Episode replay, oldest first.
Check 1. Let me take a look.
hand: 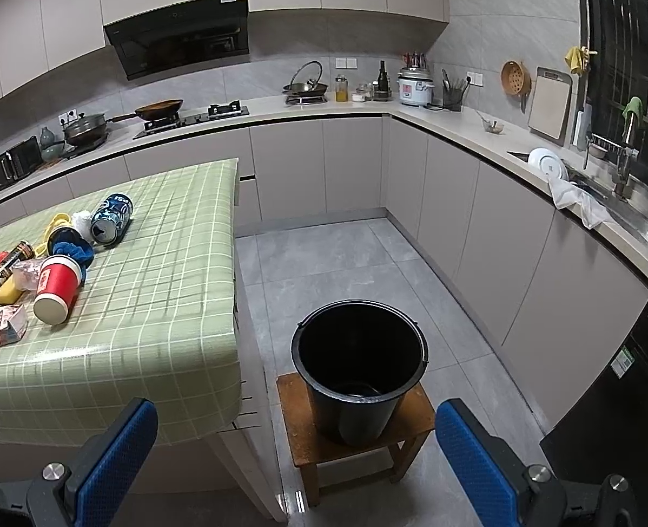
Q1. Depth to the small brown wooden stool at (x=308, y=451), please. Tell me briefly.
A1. I'd say 26.1 inches.

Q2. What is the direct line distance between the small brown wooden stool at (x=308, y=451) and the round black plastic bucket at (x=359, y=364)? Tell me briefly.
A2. Estimated: 9.2 inches.

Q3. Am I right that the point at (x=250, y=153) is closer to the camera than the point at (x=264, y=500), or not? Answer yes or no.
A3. no

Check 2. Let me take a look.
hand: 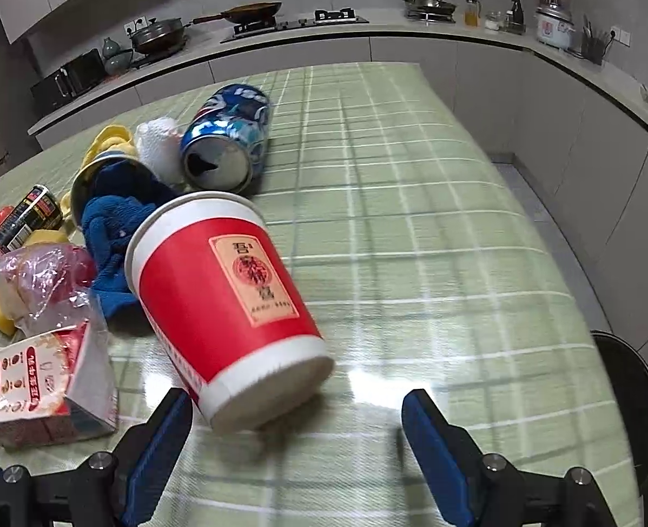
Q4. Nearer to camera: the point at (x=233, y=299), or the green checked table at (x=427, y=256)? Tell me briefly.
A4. It's the point at (x=233, y=299).

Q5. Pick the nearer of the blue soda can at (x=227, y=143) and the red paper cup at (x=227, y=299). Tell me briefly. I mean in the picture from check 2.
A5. It looks like the red paper cup is nearer.

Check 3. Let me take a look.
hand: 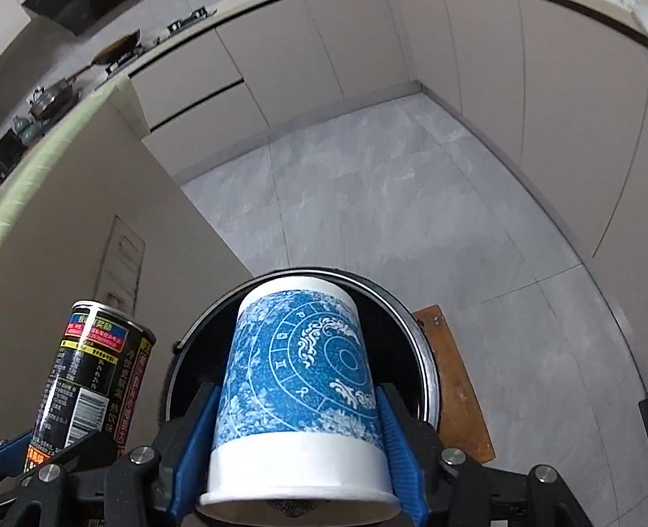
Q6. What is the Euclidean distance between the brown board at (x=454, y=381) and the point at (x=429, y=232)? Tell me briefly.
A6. My estimate is 30.5 inches.

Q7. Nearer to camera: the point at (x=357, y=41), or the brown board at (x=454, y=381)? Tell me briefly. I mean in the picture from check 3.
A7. That would be the brown board at (x=454, y=381).

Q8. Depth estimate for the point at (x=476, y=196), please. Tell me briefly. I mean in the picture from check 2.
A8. The depth is 8.7 inches.

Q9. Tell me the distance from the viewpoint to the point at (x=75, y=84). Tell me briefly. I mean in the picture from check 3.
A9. Looks like 62.0 inches.

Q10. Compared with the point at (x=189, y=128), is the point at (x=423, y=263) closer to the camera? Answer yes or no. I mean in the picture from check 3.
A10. yes

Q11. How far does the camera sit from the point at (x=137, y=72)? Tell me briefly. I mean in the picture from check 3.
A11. Close to 50.6 inches.

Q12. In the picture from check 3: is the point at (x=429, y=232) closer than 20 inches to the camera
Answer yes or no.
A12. no

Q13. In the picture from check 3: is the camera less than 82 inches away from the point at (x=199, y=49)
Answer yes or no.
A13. yes

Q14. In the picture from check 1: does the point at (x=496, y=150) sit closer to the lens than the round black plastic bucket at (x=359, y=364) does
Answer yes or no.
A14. no

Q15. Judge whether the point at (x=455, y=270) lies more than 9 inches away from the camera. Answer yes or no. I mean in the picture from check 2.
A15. no

